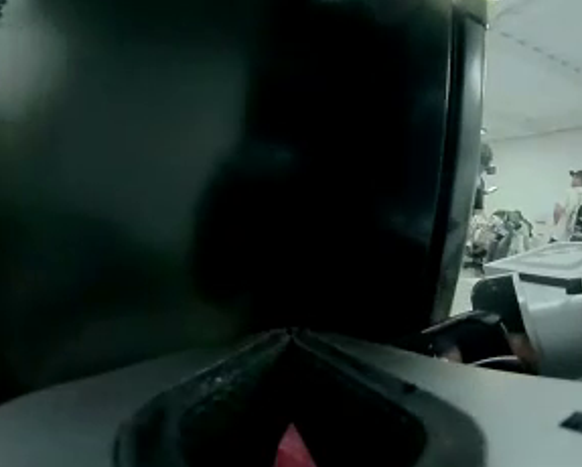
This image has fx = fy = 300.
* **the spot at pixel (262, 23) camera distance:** 5.8 inches.
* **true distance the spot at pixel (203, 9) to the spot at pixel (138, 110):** 2.7 inches.
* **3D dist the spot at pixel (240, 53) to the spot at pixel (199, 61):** 0.9 inches.
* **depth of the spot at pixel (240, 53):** 5.9 inches.
